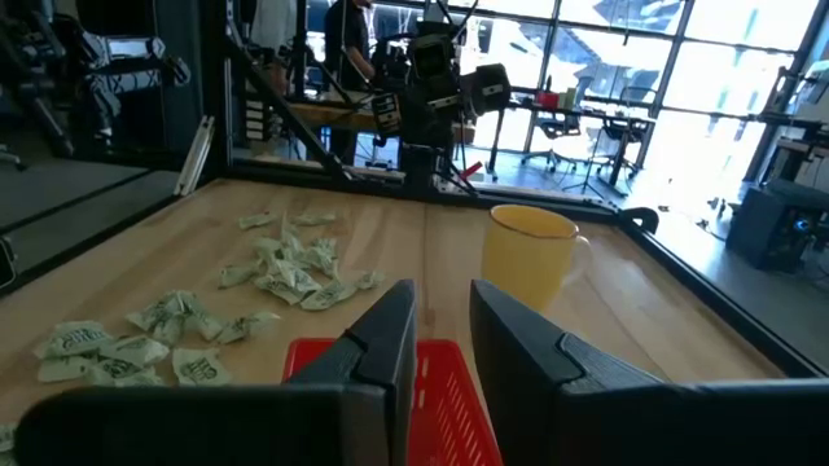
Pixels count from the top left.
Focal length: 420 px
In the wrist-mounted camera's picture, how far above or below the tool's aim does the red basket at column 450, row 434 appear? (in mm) Down by 156 millimeters.
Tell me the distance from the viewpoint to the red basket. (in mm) 264 millimeters.
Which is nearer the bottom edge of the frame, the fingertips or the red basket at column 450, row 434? The red basket at column 450, row 434.
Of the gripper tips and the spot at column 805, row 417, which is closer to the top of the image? The gripper tips.
